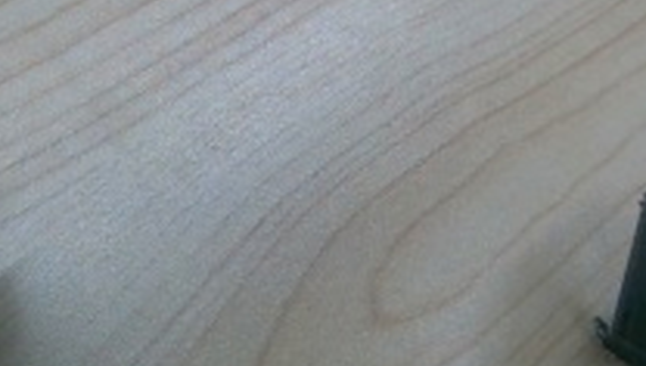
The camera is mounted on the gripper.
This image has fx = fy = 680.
<question>What's the depth to pixel (604, 38)? No need to be exact. Spell it out.</question>
<answer>Twelve centimetres</answer>
<question>What's the depth to pixel (380, 100)? No need to be exact. Spell it out.</question>
<answer>Eleven centimetres</answer>
<question>What's the depth to pixel (625, 97)? No need to be exact. Spell it out.</question>
<answer>Twelve centimetres</answer>
<question>What's the depth to pixel (94, 57)? No need to be exact. Spell it out.</question>
<answer>Eleven centimetres</answer>
<question>What's the depth to pixel (131, 187)? No need to be exact. Spell it out.</question>
<answer>Ten centimetres</answer>
<question>What's the depth to pixel (184, 26)? No need to be exact. Spell it out.</question>
<answer>Eleven centimetres</answer>
<question>Estimate the distance from the camera to pixel (13, 352). No need to be exact. Spell it out.</question>
<answer>Nine centimetres</answer>
<question>Find the distance between pixel (625, 97) and pixel (604, 38). No need to be exact. Spell it out.</question>
<answer>One centimetre</answer>
